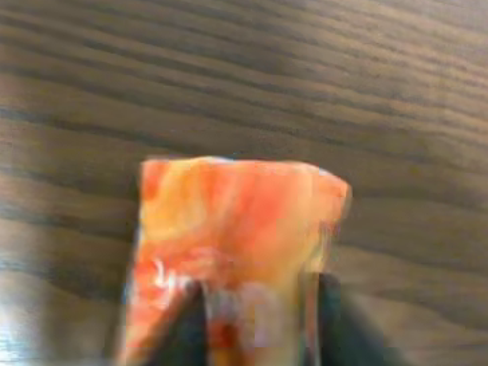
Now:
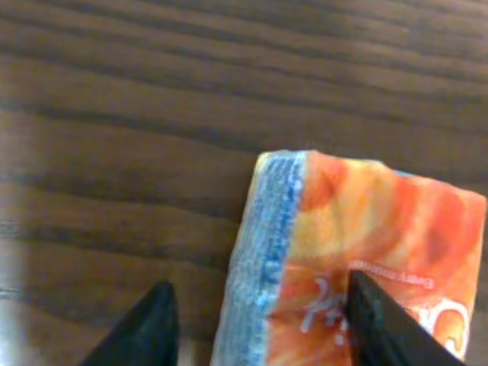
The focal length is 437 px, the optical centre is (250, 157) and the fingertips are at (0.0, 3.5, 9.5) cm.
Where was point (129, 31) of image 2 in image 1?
[128, 64]
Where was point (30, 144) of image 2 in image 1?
[46, 148]
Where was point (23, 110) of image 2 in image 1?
[42, 122]
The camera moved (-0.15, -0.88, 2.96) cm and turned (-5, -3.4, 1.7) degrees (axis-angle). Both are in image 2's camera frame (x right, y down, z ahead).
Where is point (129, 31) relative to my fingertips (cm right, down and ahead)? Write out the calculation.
In image 1: (128, 64)
Lens distortion: small
With the camera's turn undone = (128, 64) rotated by (5, 3.4, -1.7) degrees = (150, 28)
Disparity in x = 150 - 129 = 21 px
Pixels from centre = 150 - 250 = -100 px
Depth = (focal length × move right - pixels from centre × move ahead) / disparity = (437 × (-0.15) - (-100) × 2.96) / 21 = (-65.55 - (-296)) / 21 = 230.45 / 21 = 11.0 cm
Right of the camera = (x - centre x) × depth / focal length = (129 - 250) × 11.0 / 437 = -3.0 cm
Down from the camera = (y - centre y) × depth / focal length = (31 - 157) × 11.0 / 437 = -3.2 cm
Offset = (right, down, depth) - fingertips = (-3.0, -3.2, 11.0) - (0.0, 3.5, 9.5) = (-3.0, -6.7, 1.5) cm
Between the fingers? no
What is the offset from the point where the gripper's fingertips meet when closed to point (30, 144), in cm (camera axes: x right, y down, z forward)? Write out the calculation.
In image 1: (46, 148)
Lens distortion: small
With the camera's turn undone = (46, 148) rotated by (5, 3.4, -1.7) degrees = (75, 116)
Disparity in x = 75 - 30 = 45 px
Pixels from centre = 75 - 250 = -175 px
Depth = (focal length × move right - pixels from centre × move ahead) / disparity = (437 × (-0.15) - (-175) × 2.96) / 45 = (-65.55 - (-518)) / 45 = 452.45 / 45 = 10.1 cm
Right of the camera = (x - centre x) × depth / focal length = (30 - 250) × 10.1 / 437 = -5.1 cm
Down from the camera = (y - centre y) × depth / focal length = (144 - 157) × 10.1 / 437 = -0.3 cm
Offset = (right, down, depth) - fingertips = (-5.1, -0.3, 10.1) - (0.0, 3.5, 9.5) = (-5.1, -3.8, 0.6) cm
Between the fingers? no
